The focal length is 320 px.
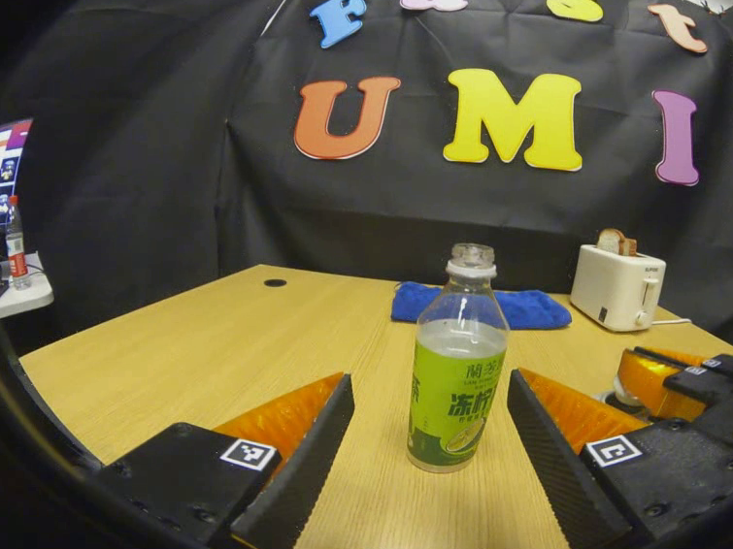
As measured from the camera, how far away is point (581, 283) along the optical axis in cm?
49.9

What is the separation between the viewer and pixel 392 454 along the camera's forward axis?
0.206m

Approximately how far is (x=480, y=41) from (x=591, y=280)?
0.709 m

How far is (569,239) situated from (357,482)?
639mm

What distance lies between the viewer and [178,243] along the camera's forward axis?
726mm

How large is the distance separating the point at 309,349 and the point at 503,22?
0.949 meters

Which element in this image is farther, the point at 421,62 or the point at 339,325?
the point at 421,62

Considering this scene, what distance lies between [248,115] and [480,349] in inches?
36.63

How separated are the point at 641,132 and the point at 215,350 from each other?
0.945 m

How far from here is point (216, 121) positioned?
72.4 cm

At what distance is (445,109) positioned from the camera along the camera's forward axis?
600 millimetres

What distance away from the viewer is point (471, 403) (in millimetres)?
156

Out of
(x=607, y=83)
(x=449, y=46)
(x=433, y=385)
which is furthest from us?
(x=449, y=46)

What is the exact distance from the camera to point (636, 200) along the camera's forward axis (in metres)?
0.480

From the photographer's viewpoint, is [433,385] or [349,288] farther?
[349,288]

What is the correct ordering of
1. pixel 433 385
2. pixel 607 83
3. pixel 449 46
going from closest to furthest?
1. pixel 433 385
2. pixel 607 83
3. pixel 449 46

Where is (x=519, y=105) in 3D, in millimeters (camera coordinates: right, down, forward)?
(326, -430, 531)

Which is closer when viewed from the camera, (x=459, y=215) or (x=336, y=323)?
(x=336, y=323)

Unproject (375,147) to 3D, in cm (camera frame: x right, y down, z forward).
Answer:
(1.1, -33.5, 67.3)

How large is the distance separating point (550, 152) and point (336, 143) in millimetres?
509

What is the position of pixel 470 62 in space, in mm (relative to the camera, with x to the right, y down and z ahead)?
(224, -581, 552)

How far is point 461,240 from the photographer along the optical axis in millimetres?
637

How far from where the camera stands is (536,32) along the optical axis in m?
0.465
